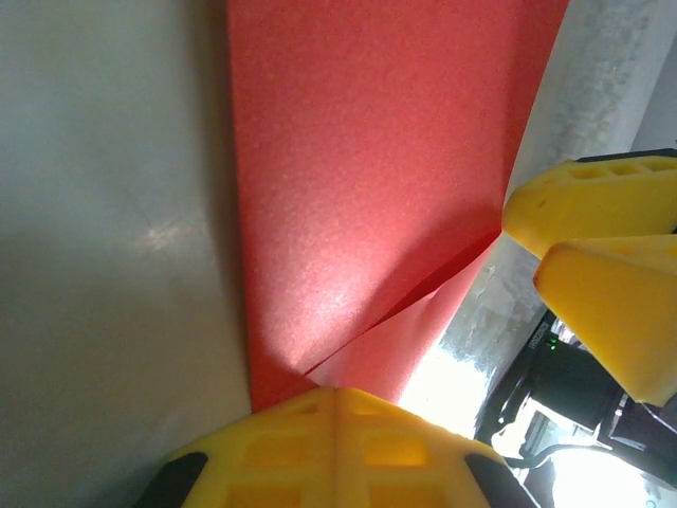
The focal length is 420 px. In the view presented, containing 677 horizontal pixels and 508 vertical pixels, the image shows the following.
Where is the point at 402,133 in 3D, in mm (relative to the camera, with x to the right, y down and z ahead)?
(14, -24, 81)

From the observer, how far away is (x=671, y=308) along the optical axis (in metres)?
0.087

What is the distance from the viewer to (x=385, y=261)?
0.095 meters

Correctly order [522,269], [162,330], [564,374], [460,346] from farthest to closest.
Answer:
[564,374] → [522,269] → [460,346] → [162,330]

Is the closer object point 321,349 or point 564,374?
point 321,349

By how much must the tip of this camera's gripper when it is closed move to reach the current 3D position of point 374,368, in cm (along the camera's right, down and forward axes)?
(1.1, -0.4, 1.8)

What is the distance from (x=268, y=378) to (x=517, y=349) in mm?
315

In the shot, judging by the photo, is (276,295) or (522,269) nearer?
(276,295)

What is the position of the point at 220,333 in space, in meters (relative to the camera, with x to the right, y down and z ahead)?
(-0.017, 0.012, 0.063)

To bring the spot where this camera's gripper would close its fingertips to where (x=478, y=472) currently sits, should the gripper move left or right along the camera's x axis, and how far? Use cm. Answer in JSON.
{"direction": "right", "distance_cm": 2.0}

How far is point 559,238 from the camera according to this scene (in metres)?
0.143

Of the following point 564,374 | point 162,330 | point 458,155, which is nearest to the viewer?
point 162,330

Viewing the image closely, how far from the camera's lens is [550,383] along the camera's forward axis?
0.359 m

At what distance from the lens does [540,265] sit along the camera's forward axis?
0.357 feet

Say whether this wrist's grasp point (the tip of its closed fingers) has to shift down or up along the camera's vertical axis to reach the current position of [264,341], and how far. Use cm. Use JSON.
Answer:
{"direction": "up", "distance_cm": 2.0}

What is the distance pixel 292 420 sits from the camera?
7.5 centimetres

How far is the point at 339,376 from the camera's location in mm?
98

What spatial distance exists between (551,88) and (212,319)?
0.150 m

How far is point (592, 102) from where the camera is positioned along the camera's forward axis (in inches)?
8.53

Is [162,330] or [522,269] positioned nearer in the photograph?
[162,330]

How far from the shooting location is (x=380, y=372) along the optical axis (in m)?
0.115

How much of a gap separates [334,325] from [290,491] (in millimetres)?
35

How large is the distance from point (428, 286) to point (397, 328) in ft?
0.055

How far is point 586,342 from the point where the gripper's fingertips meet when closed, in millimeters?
64

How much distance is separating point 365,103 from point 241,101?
26 millimetres

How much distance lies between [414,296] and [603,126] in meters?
0.239

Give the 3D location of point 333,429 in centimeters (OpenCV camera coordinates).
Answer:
(0.0, 3.0, 7.2)
